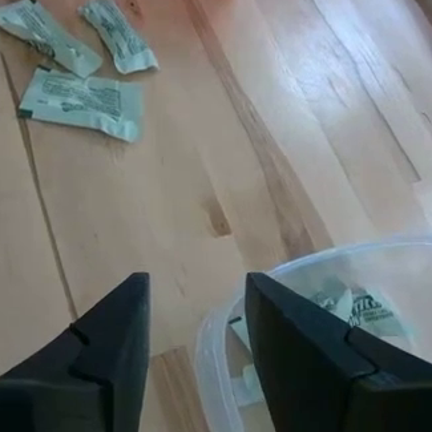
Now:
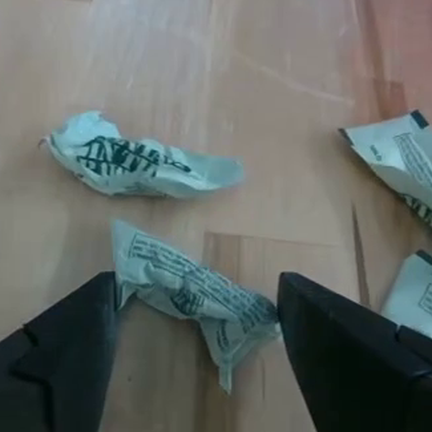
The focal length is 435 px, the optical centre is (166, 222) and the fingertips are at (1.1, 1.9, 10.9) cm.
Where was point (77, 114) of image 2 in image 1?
out of view
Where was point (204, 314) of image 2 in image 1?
out of view
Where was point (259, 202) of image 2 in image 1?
out of view
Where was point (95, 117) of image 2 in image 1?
out of view
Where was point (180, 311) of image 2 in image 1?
out of view
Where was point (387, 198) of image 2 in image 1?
[21, 45]
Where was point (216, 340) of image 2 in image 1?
out of view
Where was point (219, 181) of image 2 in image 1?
out of view
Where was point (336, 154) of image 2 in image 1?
out of view
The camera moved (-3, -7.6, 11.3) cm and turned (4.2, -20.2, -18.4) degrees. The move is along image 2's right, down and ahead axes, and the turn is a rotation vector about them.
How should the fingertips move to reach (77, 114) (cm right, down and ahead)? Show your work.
Same point in image 1: out of view, so can't triangulate
Depth by eye ~ 11.8 cm
Right of the camera = (x - centre x) * depth / focal length = (77 - 166) * 11.8 / 435 = -2.4 cm
Down from the camera = (y - centre y) * depth / focal length = (114 - 222) * 11.8 / 435 = -2.9 cm
Offset = (right, down, depth) - fingertips = (-2.4, -2.9, 11.8) - (1.1, 1.9, 10.9) = (-3.5, -4.8, 0.9) cm
Would the fingertips close on that exact spot? no
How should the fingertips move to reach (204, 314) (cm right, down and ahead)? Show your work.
Same point in image 1: out of view, so can't triangulate
Depth by eye ~ 10.1 cm
Right of the camera = (x - centre x) * depth / focal length = (204 - 166) * 10.1 / 435 = 0.9 cm
Down from the camera = (y - centre y) * depth / focal length = (314 - 222) * 10.1 / 435 = 2.1 cm
Offset = (right, down, depth) - fingertips = (0.9, 2.1, 10.1) - (1.1, 1.9, 10.9) = (-0.2, 0.2, -0.8) cm
Would the fingertips close on that exact spot? yes
